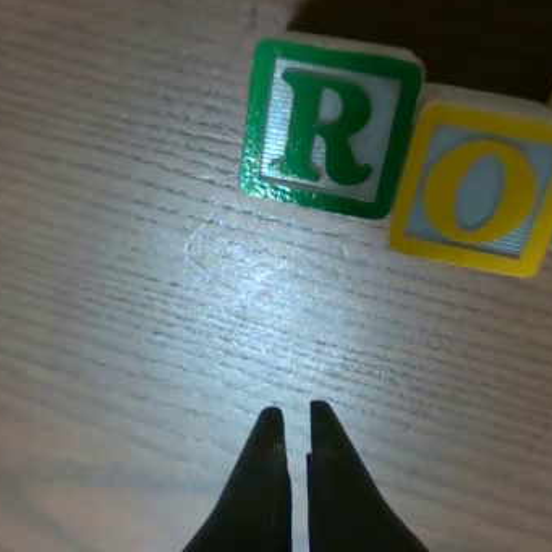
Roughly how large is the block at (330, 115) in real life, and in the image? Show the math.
Real size: about 3.0 cm
Edges: (315, 208), (343, 42)
Size in the image = sqrt((343 - 315)^2 + (208 - 42)^2) = 168 px
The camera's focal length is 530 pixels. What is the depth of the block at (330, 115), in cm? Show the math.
Depth = focal length * real size / size in the image = 530 * 3.0 / 168 = 9.5 cm
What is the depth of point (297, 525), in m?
0.183
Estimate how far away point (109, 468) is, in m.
0.188
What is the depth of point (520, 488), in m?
0.161
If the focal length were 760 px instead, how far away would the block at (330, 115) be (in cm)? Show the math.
Depth = focal length * real size / size in the image = 760 * 3.0 / 168 = 13.6 cm
